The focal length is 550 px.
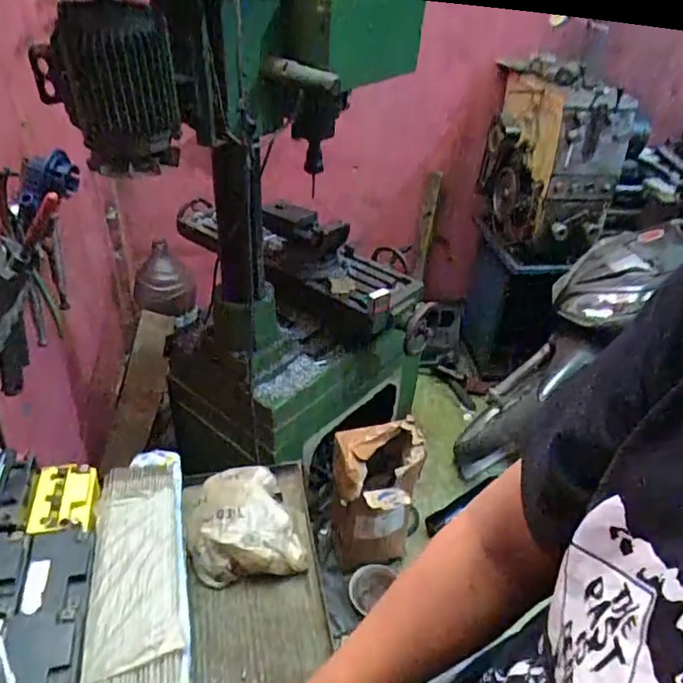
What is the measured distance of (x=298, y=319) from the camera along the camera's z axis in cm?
139.1

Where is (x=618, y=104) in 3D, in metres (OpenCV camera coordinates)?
(0.739, -0.631, 1.467)

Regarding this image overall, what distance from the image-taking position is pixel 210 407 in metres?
1.442

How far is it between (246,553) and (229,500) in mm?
77

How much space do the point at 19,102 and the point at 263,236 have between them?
2.060 feet

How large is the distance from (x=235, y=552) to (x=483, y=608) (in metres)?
0.386

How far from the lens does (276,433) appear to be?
1370mm

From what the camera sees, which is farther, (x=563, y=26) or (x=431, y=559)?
(x=563, y=26)

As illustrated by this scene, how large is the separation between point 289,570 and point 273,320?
72.7 cm

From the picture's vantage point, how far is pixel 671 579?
0.727ft

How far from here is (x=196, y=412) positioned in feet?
4.850

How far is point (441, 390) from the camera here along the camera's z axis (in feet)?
6.890

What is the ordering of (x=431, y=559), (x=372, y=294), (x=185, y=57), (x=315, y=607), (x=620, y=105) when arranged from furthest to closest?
1. (x=620, y=105)
2. (x=372, y=294)
3. (x=185, y=57)
4. (x=315, y=607)
5. (x=431, y=559)

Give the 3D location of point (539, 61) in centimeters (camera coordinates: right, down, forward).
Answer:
(59.2, -83.8, 165.0)

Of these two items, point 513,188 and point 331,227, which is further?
point 513,188

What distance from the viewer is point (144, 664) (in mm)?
579

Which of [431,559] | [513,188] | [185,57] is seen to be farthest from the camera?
[513,188]

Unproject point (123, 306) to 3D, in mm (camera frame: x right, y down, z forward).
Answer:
(-869, -140, 2191)

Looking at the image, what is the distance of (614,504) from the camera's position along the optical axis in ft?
0.851

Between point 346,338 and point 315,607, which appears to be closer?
point 315,607

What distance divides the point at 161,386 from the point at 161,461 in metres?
0.874

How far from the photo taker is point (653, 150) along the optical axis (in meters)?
1.645

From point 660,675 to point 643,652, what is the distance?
0.033 ft
